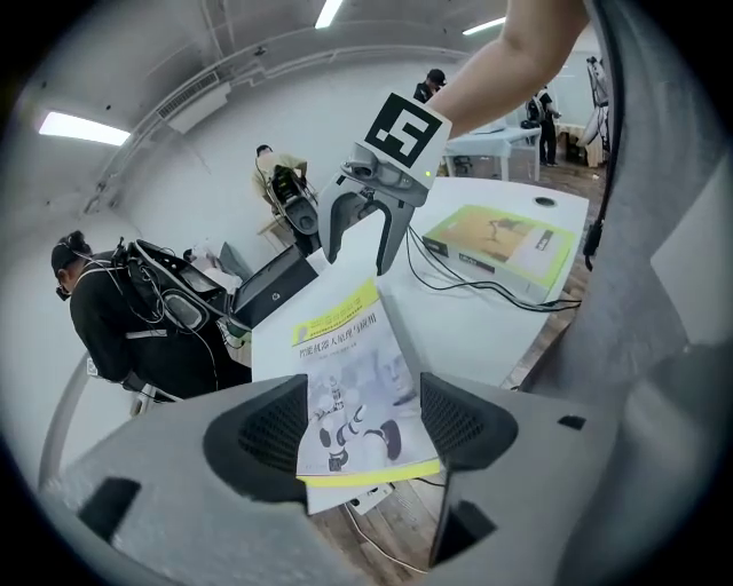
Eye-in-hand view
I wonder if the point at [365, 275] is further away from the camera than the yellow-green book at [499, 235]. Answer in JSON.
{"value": true}
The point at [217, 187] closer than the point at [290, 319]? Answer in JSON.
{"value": false}
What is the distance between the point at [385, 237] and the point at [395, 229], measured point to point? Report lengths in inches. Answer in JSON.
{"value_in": 0.6}
